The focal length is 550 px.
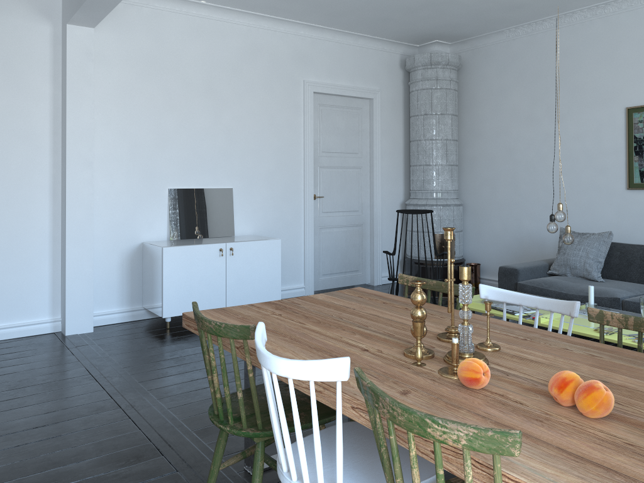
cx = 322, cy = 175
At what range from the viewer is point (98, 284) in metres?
5.03

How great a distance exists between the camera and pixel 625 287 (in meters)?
4.72

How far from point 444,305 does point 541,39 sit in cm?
316

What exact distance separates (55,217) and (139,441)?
2685 millimetres

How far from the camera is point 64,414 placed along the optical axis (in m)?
3.09

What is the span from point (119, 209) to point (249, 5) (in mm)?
2394

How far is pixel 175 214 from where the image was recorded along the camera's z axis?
5.43 m

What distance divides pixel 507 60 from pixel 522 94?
1.57ft

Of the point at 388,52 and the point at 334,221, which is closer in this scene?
the point at 334,221

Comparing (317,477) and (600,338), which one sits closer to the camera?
(317,477)

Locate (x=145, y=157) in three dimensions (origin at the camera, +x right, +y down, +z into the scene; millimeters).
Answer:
(-1689, -172, 5301)

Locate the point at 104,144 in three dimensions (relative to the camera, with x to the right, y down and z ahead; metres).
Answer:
(-1.99, -0.29, 5.08)

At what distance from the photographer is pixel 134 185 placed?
5.23m

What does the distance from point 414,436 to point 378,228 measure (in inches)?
230

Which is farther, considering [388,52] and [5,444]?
[388,52]

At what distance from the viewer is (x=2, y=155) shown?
4604mm

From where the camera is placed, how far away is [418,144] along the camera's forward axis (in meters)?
6.95

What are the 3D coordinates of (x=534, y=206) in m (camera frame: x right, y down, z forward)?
(2.42, 0.36, 6.33)

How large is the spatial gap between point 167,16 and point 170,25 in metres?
0.09

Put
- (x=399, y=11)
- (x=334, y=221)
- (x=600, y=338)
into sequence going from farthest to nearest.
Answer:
(x=334, y=221)
(x=399, y=11)
(x=600, y=338)

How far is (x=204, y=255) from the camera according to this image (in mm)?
5040

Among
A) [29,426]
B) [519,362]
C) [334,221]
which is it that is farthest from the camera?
[334,221]

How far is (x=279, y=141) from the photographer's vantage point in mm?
6181
